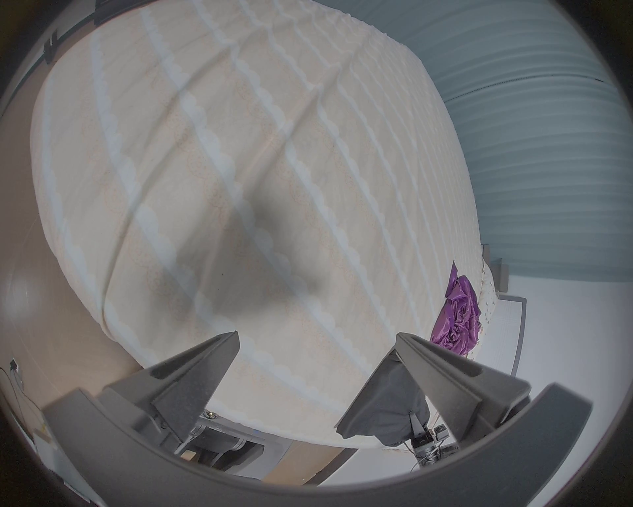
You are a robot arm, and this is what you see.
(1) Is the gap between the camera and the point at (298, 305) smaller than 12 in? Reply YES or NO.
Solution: YES
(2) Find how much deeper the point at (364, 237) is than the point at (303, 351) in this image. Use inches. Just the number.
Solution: 1.8
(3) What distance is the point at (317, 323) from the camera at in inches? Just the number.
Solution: 7.3
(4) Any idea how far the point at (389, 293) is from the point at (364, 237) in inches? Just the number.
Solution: 4.3
